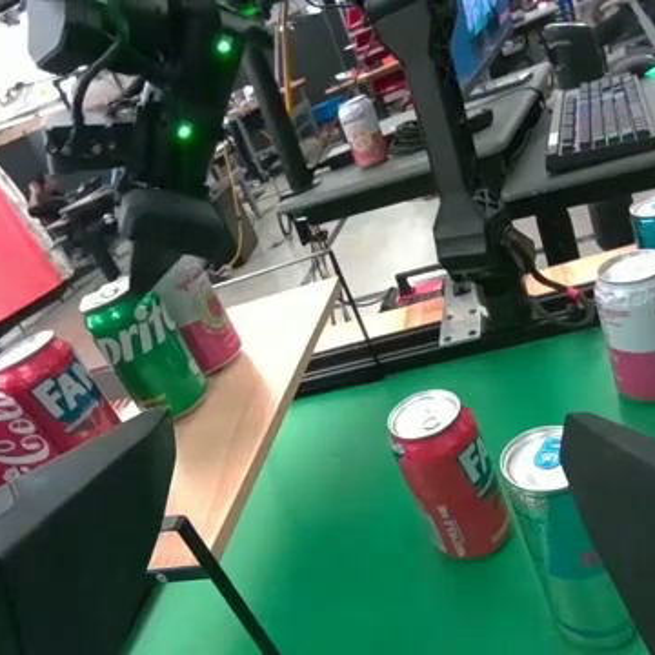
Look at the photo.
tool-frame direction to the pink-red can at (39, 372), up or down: Down.
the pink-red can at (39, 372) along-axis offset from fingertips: 29.3 centimeters.
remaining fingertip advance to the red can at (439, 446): 25.9 centimeters.
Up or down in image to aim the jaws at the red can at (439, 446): Down.
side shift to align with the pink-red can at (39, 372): 21.2 centimeters left.
